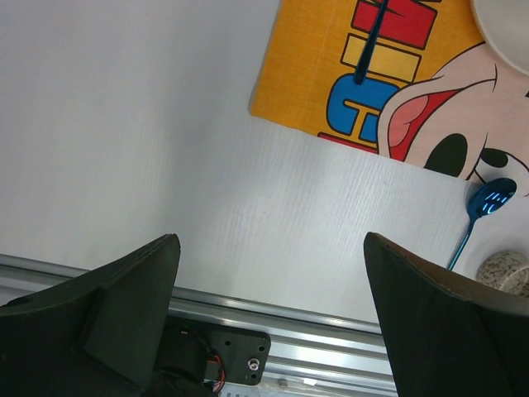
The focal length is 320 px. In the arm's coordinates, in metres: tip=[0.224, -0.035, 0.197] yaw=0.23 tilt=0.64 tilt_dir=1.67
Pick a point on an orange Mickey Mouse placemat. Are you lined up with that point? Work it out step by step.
Orange Mickey Mouse placemat: pixel (440, 105)
Where the gripper would land if lowered straight down: (256, 175)
Gap right in the image ≈ 0.182 m
Gap up in the image ≈ 0.067 m
Image right, in the arm's axes = (cos(yaw), sin(yaw)) = (cos(0.23), sin(0.23)) = (0.974, 0.228)
Image up, in the arm's axes = (-sin(yaw), cos(yaw)) = (-0.228, 0.974)
Move = gap right * image right + gap up * image up = 0.182 * (0.974, 0.228) + 0.067 * (-0.228, 0.974) = (0.162, 0.107) m
New position = tip + move = (0.224, -0.035) + (0.162, 0.107) = (0.386, 0.072) m
Distance to move = sqrt(0.162^2 + 0.107^2) = 0.194 m
Lined up (within 0.02 m)? 0.194 >= 0.02, so no
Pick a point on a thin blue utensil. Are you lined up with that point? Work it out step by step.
Thin blue utensil: pixel (362, 66)
Where the gripper would land if lowered straight down: (256, 175)
Gap right in the image ≈ 0.101 m
Gap up in the image ≈ 0.103 m
Image right, in the arm's axes = (cos(yaw), sin(yaw)) = (cos(0.23), sin(0.23)) = (0.974, 0.228)
Image up, in the arm's axes = (-sin(yaw), cos(yaw)) = (-0.228, 0.974)
Move = gap right * image right + gap up * image up = 0.101 * (0.974, 0.228) + 0.103 * (-0.228, 0.974) = (0.075, 0.123) m
New position = tip + move = (0.224, -0.035) + (0.075, 0.123) = (0.299, 0.088) m
Distance to move = sqrt(0.075^2 + 0.123^2) = 0.144 m
Lined up (within 0.02 m)? 0.144 >= 0.02, so no
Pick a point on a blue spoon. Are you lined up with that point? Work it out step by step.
Blue spoon: pixel (494, 193)
Where the gripper would land if lowered straight down: (256, 175)
Gap right in the image ≈ 0.242 m
Gap up in the image ≈ -0.022 m
Image right, in the arm's axes = (cos(yaw), sin(yaw)) = (cos(0.23), sin(0.23)) = (0.974, 0.228)
Image up, in the arm's axes = (-sin(yaw), cos(yaw)) = (-0.228, 0.974)
Move = gap right * image right + gap up * image up = 0.242 * (0.974, 0.228) + (-0.022) * (-0.228, 0.974) = (0.241, 0.034) m
New position = tip + move = (0.224, -0.035) + (0.241, 0.034) = (0.465, -0.001) m
Distance to move = sqrt(0.241^2 + 0.034^2) = 0.243 m
Lined up (within 0.02 m)? 0.243 >= 0.02, so no
